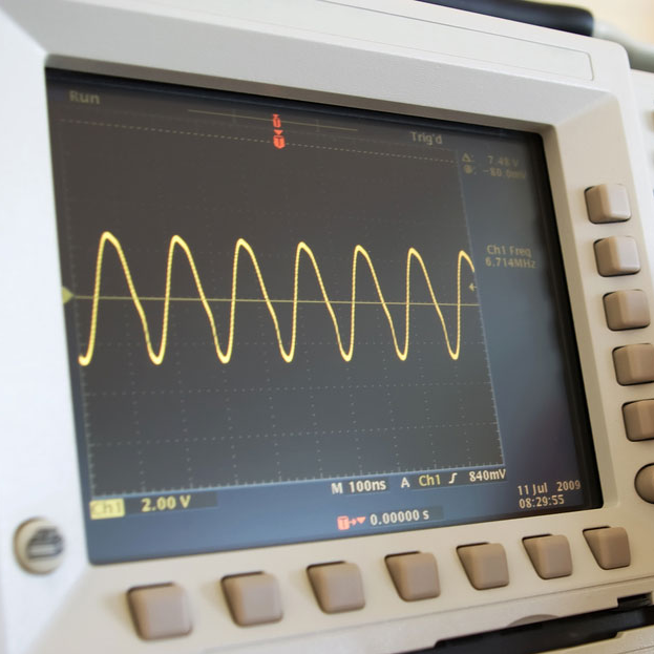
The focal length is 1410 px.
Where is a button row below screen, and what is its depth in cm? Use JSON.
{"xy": [350, 590], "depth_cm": 32.3}
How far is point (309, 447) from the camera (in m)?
0.34
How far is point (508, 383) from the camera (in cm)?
37.2
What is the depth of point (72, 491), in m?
0.31
